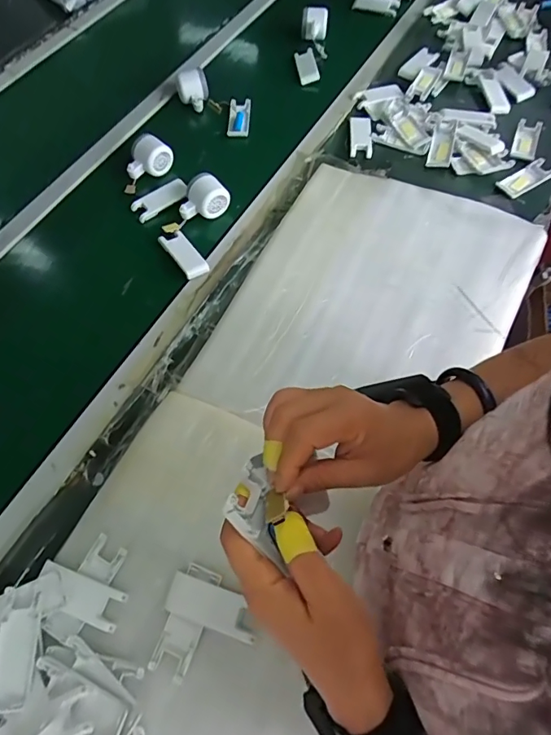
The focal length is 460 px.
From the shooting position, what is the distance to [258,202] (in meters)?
0.74

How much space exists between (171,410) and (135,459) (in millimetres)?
77

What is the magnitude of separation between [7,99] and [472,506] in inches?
45.23

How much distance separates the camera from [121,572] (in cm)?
52.8

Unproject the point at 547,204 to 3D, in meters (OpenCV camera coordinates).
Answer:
(0.460, -0.278, 0.789)

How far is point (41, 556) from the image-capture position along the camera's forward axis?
538 millimetres

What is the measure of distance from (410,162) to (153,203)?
0.47 m

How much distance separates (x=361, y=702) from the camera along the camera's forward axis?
279 millimetres

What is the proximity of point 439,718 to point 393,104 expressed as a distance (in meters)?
0.93

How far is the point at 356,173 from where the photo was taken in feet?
2.65

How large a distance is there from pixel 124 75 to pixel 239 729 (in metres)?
1.19

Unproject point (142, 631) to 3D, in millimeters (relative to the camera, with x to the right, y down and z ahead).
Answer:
(-146, 283, 511)

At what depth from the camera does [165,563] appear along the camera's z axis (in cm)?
53.8

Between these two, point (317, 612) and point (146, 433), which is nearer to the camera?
point (317, 612)

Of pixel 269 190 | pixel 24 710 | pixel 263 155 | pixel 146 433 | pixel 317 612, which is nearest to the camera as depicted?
pixel 317 612

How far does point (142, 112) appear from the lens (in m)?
0.88

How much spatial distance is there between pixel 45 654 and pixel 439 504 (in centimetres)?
42.9

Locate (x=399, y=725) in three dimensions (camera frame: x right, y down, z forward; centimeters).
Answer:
(7.0, 20.3, 28.4)

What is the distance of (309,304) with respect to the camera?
0.69 meters

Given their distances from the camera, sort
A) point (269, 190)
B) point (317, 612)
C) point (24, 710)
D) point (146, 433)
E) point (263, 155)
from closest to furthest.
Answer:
point (317, 612), point (24, 710), point (146, 433), point (269, 190), point (263, 155)

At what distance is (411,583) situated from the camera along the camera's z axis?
12.34 inches

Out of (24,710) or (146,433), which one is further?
(146,433)

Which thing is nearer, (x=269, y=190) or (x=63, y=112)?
(x=269, y=190)
